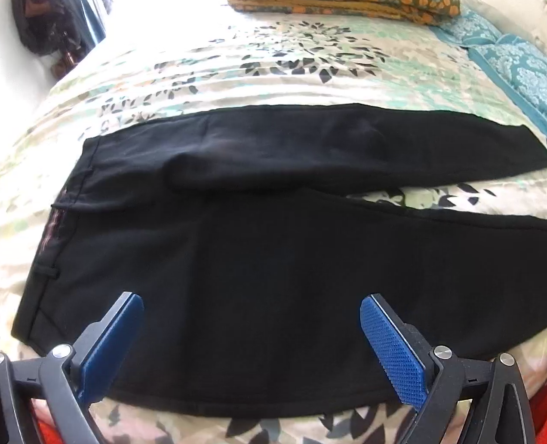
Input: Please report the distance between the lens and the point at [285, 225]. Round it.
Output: roughly 25 centimetres
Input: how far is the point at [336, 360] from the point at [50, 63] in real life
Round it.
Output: roughly 294 centimetres
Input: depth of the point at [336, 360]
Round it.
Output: roughly 19 centimetres
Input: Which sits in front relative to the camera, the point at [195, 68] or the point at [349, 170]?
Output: the point at [349, 170]
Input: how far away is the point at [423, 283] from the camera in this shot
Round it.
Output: roughly 22 centimetres
